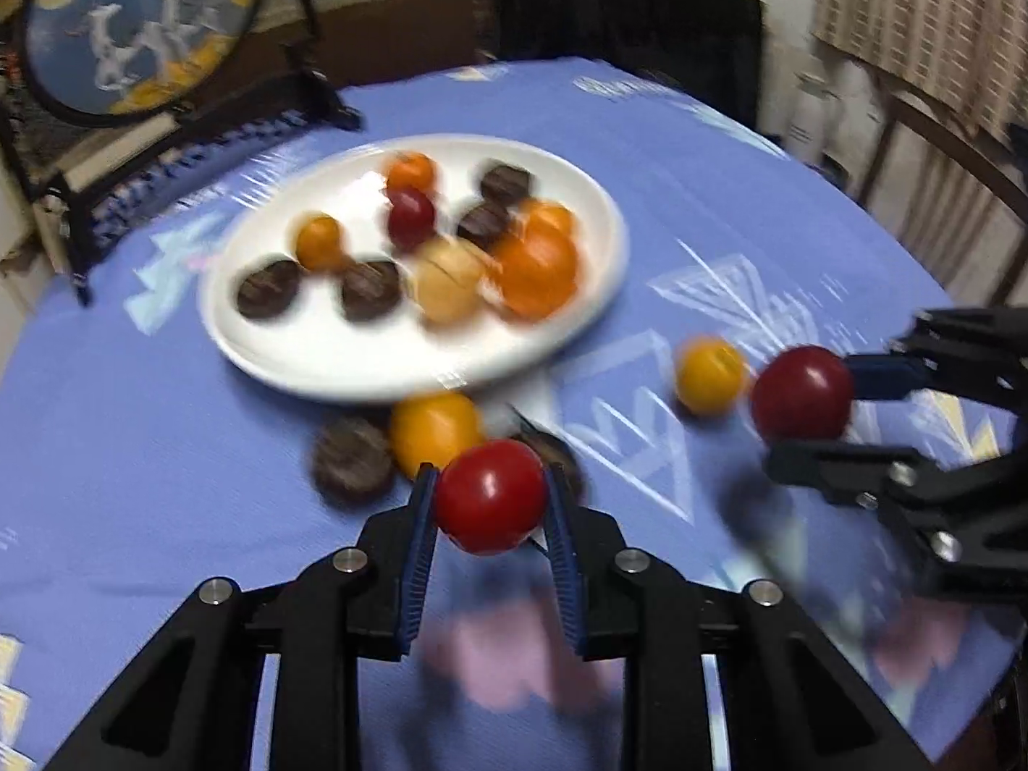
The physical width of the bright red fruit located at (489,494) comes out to 1.2 in.
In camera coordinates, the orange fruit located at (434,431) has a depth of 6.4 in.
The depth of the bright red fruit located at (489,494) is 4.0 in.
